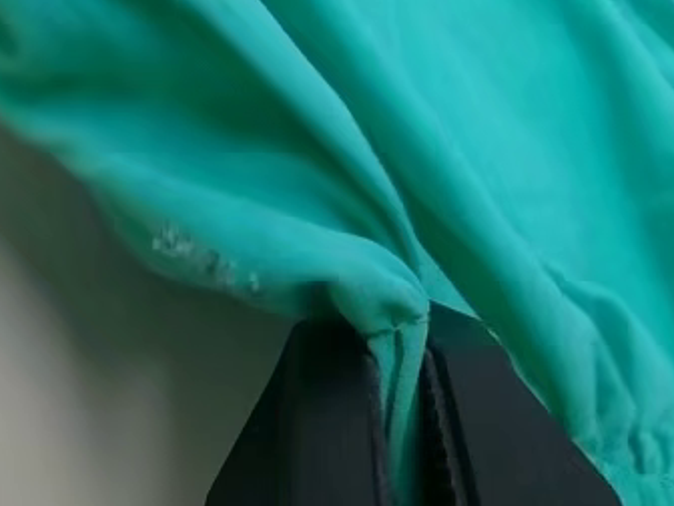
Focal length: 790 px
Give me the direct distance from the shorts at column 508, row 47 to the point at column 99, row 5. Answer in a sentence. Answer: Measured point to point, the shorts at column 508, row 47 and the point at column 99, row 5 are 4.0 inches apart.
ok so the shorts at column 508, row 47 and the point at column 67, row 13, which one is further away from the camera in this shot
Answer in a sentence. Answer: When the shorts at column 508, row 47 and the point at column 67, row 13 are compared by camera distance, the farther is the shorts at column 508, row 47.
How far does the camera sit from the point at column 141, row 117? Answer in a sentence. Answer: The z-distance from the camera to the point at column 141, row 117 is 3.3 inches.
Estimate how far the point at column 67, row 13 lies from the point at column 151, row 143 in the physical scene. Answer in a sentence. Answer: The distance separating the point at column 151, row 143 and the point at column 67, row 13 is roughly 0.6 inches.
Compute the norm of the vector from the point at column 650, row 428 to the point at column 141, row 117. Answer in a sentence. Answer: Measured point to point, the point at column 650, row 428 and the point at column 141, row 117 are 3.5 inches apart.
